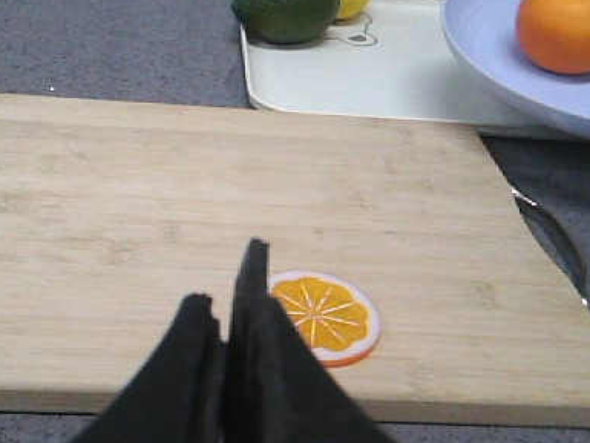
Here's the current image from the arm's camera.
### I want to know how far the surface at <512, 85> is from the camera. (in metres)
I'd say 0.513 m.

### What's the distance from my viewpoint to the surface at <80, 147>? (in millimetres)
430 mm from the camera.

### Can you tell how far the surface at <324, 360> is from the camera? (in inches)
Around 12.5 in.

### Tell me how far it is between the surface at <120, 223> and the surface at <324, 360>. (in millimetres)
Around 131 mm.

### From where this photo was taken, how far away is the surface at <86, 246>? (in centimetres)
Close to 36.1 cm.

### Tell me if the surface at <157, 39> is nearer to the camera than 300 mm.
nope

